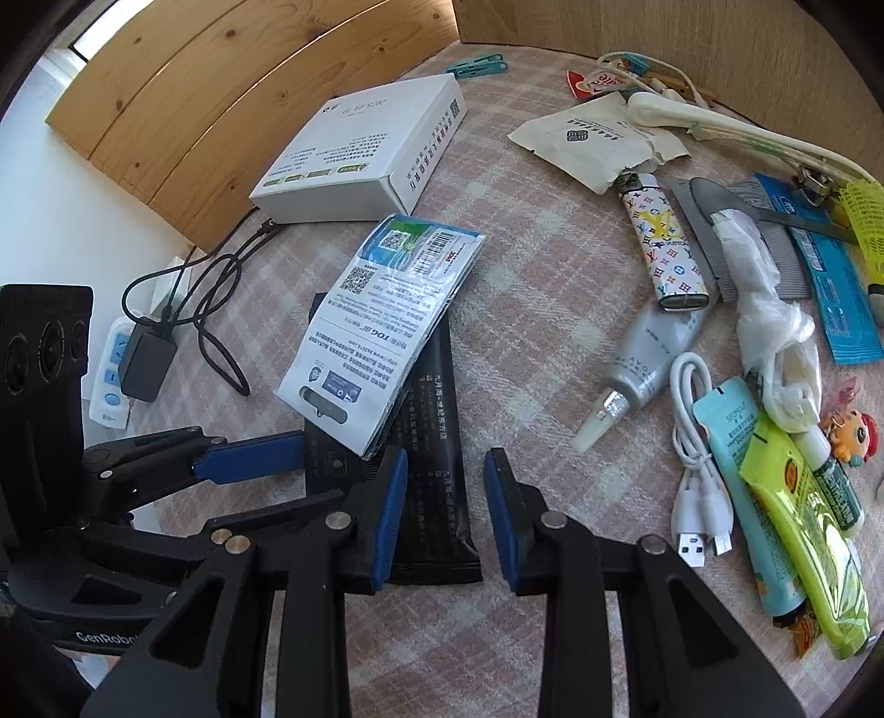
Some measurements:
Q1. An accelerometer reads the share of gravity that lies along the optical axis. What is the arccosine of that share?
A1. 26 deg

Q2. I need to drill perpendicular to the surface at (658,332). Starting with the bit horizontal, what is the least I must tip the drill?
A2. 83 deg

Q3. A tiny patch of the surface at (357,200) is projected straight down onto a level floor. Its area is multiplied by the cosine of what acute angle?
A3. 87 deg

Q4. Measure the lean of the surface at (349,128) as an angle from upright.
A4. 89 deg

